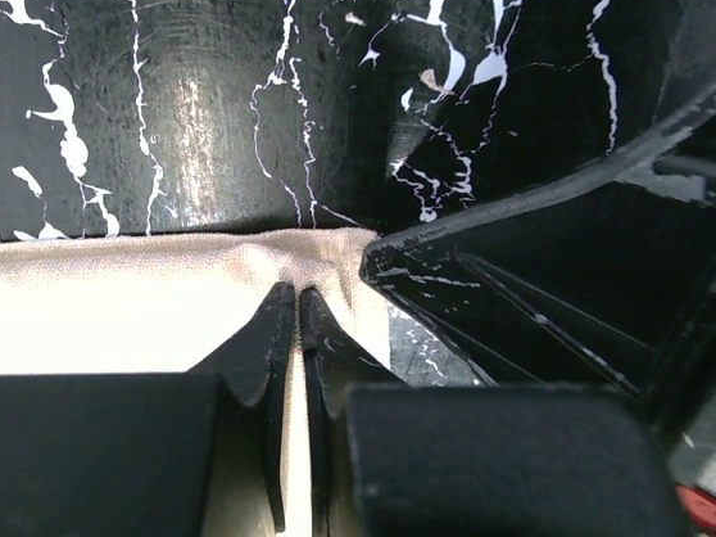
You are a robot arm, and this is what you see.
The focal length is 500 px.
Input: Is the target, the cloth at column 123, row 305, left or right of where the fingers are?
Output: Going by the photo, left.
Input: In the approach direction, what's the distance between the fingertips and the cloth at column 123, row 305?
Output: Estimated 1.1cm.
